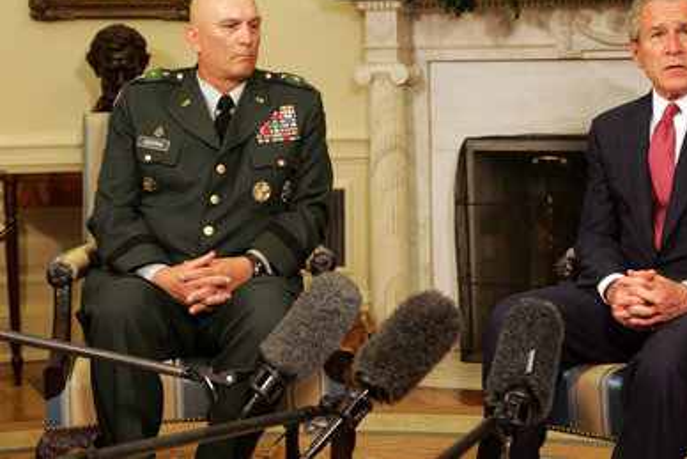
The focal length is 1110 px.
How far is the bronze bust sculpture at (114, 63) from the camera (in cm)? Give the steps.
Opposite edges: (109, 25), (109, 112)
Real size ~ 35.1 cm
Apparent size = 112 - 25 = 87 px
Distance from the camera = focal length * real size / apparent size = 1110 * 35.1 / 87 = 447.8 cm
